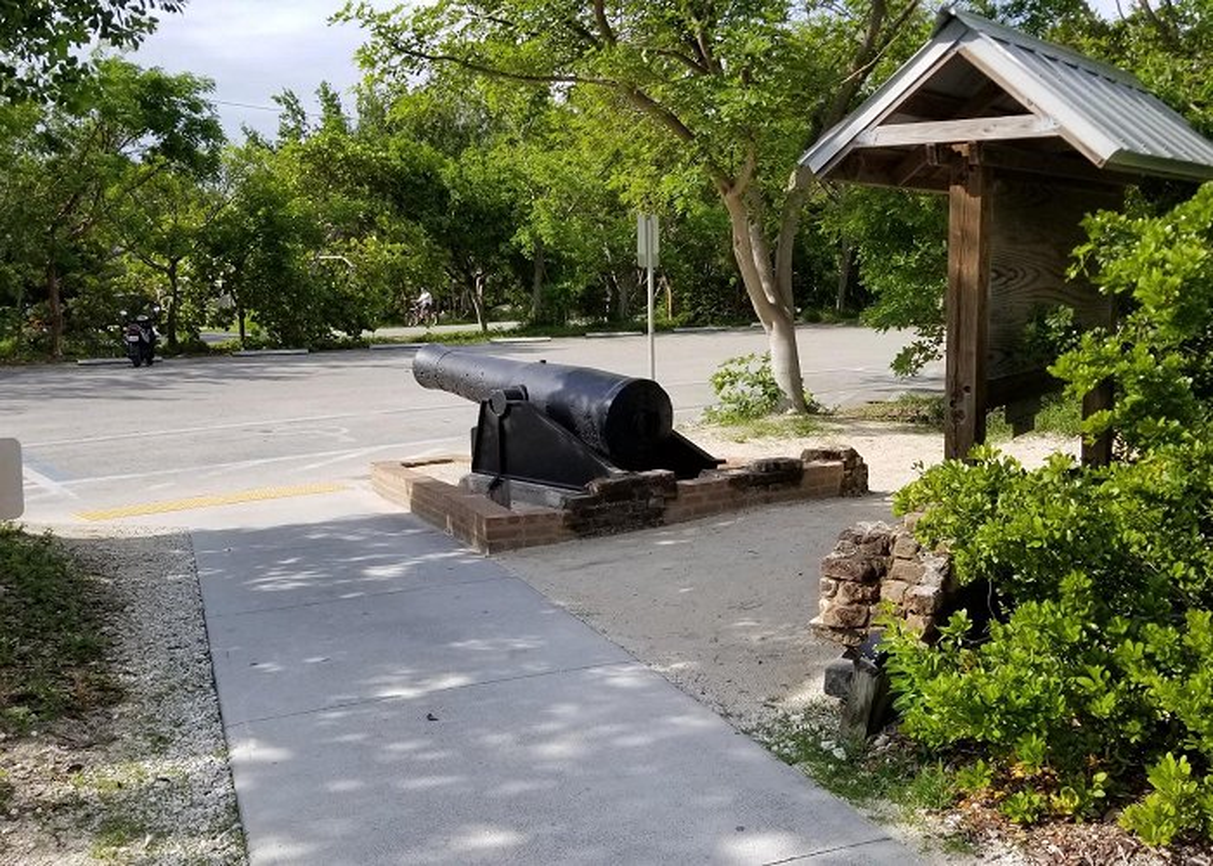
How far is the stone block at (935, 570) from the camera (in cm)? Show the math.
Edge pixels: (935, 555), (935, 588)
True span ≈ 12.7 cm
Span in pixels = 588 - 555 = 33 px
Focal length ≈ 1150 px
Distance from the camera = focal length * true span / span in pixels = 1150 * 12.7 / 33 = 442.6 cm
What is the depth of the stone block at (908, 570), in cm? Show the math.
Edge pixels: (888, 571), (924, 571)
True span ≈ 14.0 cm
Span in pixels = 924 - 888 = 36 px
Distance from the camera = focal length * true span / span in pixels = 1150 * 14.0 / 36 = 447.2 cm
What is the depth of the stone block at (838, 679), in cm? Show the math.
Edge pixels: (841, 658), (841, 700)
True span ≈ 15.6 cm
Span in pixels = 700 - 658 = 42 px
Distance from the camera = focal length * true span / span in pixels = 1150 * 15.6 / 42 = 427.1 cm
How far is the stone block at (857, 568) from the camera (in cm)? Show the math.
Edge pixels: (820, 566), (886, 570)
True span ≈ 27.0 cm
Span in pixels = sqrt((886 - 820)^2 + (570 - 566)^2) = 66 px
Distance from the camera = focal length * true span / span in pixels = 1150 * 27.0 / 66 = 470.5 cm
